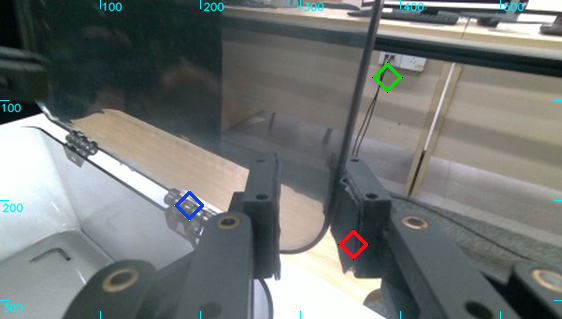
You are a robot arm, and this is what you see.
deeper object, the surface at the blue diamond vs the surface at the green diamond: the surface at the green diamond
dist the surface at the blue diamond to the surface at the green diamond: 1.18 m
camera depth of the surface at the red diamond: 0.08 m
